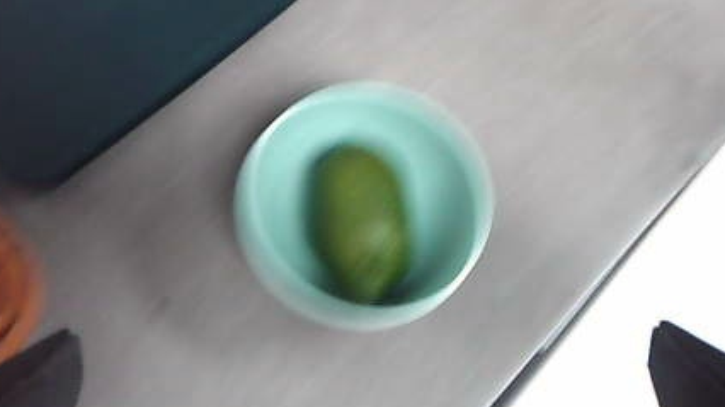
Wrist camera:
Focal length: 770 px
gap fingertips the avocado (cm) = 25.6
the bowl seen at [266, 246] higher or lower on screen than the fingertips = higher
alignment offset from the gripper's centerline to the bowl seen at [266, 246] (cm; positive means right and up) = (-5.0, -9.8)
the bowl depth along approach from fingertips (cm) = 22.9
